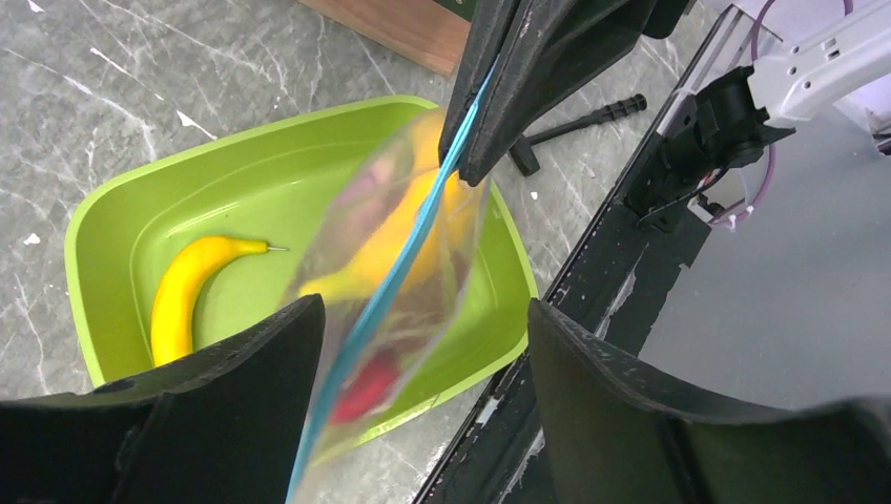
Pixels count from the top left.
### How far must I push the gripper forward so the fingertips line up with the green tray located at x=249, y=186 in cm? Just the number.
25.5

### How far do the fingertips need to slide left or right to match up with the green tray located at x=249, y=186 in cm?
left by 19.1

